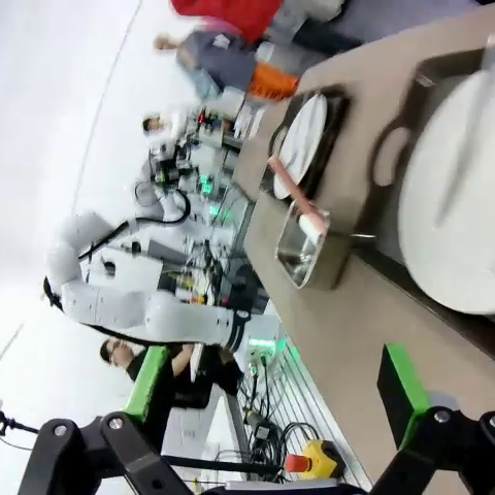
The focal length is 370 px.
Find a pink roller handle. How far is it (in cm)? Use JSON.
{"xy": [275, 164], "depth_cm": 55.6}
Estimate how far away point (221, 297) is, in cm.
229.3
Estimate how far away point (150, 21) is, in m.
3.474
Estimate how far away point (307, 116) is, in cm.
86.1
